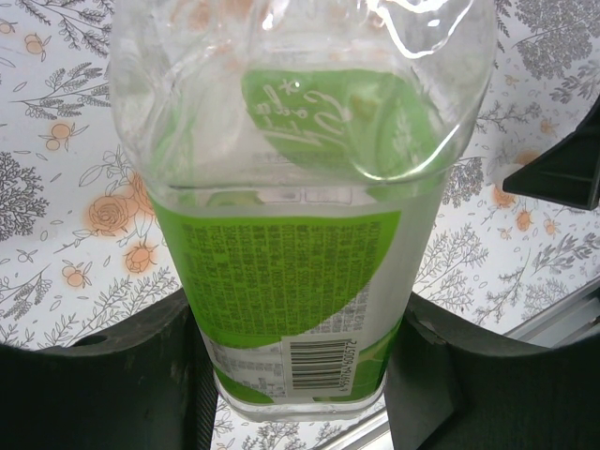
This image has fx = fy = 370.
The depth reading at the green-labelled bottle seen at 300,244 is 6 cm.
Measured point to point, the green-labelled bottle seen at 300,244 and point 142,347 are 4 cm apart.
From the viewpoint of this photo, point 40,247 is 26 cm away.
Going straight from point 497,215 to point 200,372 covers 36 cm.
